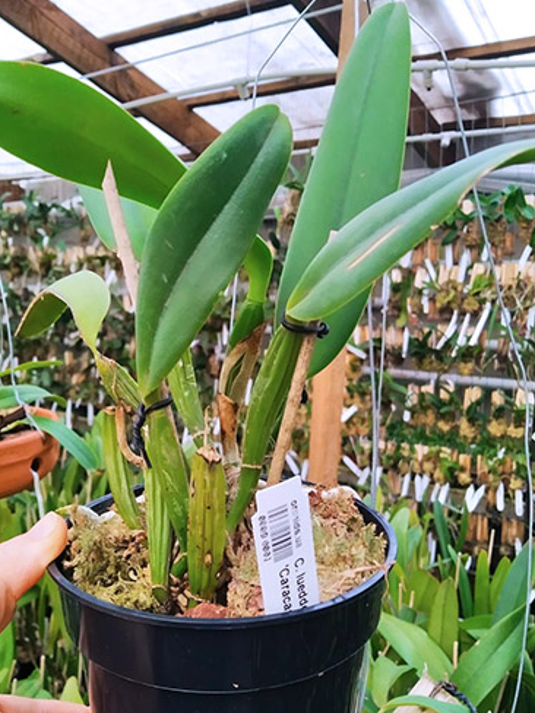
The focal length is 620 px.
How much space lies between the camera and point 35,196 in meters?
2.88

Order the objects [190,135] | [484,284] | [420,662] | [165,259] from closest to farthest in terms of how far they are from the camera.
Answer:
[165,259] → [420,662] → [484,284] → [190,135]

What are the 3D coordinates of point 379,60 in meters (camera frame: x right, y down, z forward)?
(0.07, -0.18, 0.38)

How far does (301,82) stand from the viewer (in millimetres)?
2441

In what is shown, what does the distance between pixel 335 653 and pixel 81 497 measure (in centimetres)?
125

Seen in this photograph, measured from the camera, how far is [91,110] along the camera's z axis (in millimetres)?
317

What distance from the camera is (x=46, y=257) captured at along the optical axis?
2.81 metres

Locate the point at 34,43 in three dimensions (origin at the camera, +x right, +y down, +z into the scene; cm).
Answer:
(-98, -132, 267)

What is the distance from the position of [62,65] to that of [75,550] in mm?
2890

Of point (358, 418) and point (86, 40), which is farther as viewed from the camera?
point (86, 40)

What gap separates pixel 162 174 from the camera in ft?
1.14

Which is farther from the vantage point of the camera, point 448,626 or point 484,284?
point 484,284

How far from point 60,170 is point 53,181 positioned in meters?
3.15

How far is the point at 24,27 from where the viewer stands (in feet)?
8.04

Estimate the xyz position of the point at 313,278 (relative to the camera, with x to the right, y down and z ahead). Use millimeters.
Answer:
(22, -37, 295)

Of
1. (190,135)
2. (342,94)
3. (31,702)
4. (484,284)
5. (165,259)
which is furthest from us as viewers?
(190,135)

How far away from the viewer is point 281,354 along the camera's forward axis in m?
0.34

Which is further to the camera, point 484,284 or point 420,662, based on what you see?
point 484,284

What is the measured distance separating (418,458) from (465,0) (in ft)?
4.68

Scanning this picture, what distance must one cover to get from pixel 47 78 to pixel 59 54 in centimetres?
260

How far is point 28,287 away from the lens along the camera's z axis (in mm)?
3089

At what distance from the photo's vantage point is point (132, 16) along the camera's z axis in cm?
244

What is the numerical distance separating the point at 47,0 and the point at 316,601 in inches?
109
